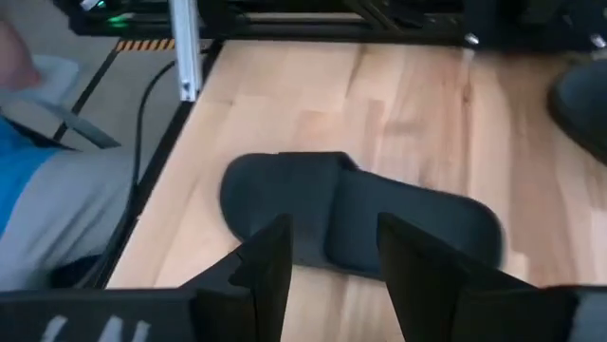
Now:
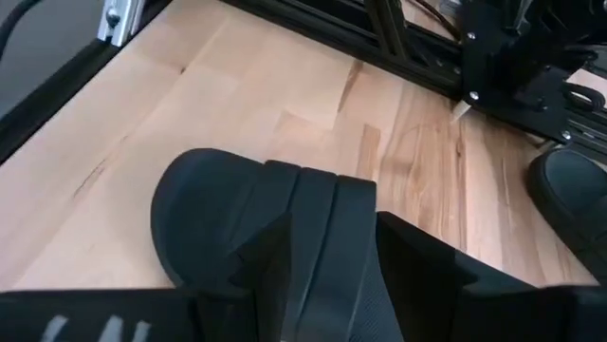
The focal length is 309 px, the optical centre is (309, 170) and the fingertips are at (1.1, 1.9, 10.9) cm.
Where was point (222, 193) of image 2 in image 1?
[254, 182]
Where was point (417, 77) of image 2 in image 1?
[416, 40]
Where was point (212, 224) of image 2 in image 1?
[251, 203]
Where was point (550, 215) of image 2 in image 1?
[574, 134]
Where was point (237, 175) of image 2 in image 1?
[262, 167]
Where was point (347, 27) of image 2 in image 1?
[344, 21]
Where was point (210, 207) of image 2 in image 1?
[248, 193]
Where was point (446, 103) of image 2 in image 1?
[453, 52]
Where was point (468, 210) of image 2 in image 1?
[473, 151]
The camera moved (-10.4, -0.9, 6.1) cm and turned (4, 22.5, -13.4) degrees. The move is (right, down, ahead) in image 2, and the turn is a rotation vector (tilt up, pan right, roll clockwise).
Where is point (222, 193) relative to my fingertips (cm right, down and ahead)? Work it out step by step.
In image 1: (254, 182)
Lens distortion: small
Corrected for the turn = (254, 182) rotated by (-4, -22.5, 13.4) degrees = (108, 176)
Disparity in x = 108 - 222 = -114 px
Pixels from centre = 108 - 309 = -201 px
Depth = (focal length * move right - pixels from centre * move ahead) / disparity = (309 * (-10.4) - (-201) * 6.1) / (-114) = (-3213.6 - (-1226.1)) / (-114) = -1987.5 / (-114) = 17.4 cm
Right of the camera = (x - centre x) * depth / focal length = (222 - 309) * 17.4 / 309 = -4.9 cm
Down from the camera = (y - centre y) * depth / focal length = (193 - 170) * 17.4 / 309 = 1.3 cm
Offset = (right, down, depth) - fingertips = (-4.9, 1.3, 17.4) - (1.1, 1.9, 10.9) = (-6.0, -0.6, 6.5) cm
Between the fingers? no
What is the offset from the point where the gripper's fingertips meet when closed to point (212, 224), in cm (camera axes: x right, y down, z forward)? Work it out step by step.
In image 1: (251, 203)
Lens distortion: small
Corrected for the turn = (251, 203) rotated by (-4, -22.5, 13.4) degrees = (96, 200)
Disparity in x = 96 - 212 = -116 px
Pixels from centre = 96 - 309 = -213 px
Depth = (focal length * move right - pixels from centre * move ahead) / disparity = (309 * (-10.4) - (-213) * 6.1) / (-116) = (-3213.6 - (-1299.3)) / (-116) = -1914.3 / (-116) = 16.5 cm
Right of the camera = (x - centre x) * depth / focal length = (212 - 309) * 16.5 / 309 = -5.2 cm
Down from the camera = (y - centre y) * depth / focal length = (224 - 170) * 16.5 / 309 = 2.9 cm
Offset = (right, down, depth) - fingertips = (-5.2, 2.9, 16.5) - (1.1, 1.9, 10.9) = (-6.3, 1.0, 5.6) cm
Between the fingers? no
